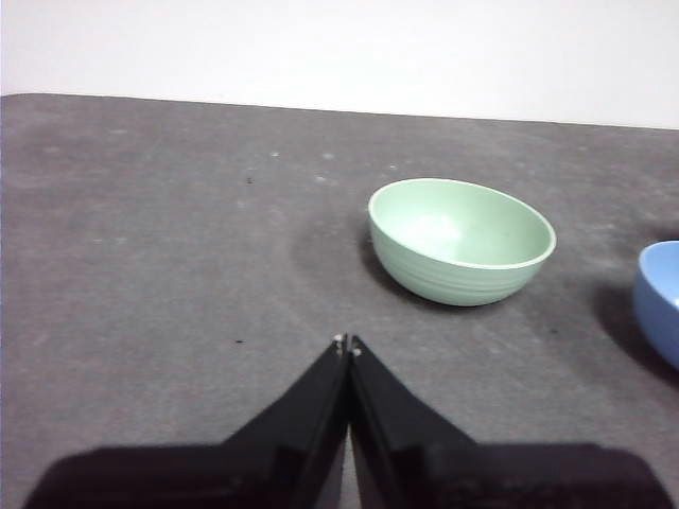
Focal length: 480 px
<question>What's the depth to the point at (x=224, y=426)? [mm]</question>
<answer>roughly 250 mm</answer>
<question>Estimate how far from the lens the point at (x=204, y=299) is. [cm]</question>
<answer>roughly 33.5 cm</answer>
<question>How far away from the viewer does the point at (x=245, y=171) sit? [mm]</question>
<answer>roughly 529 mm</answer>
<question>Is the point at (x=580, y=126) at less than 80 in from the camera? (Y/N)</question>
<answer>Y</answer>
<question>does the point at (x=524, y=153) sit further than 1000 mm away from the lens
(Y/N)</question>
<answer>N</answer>
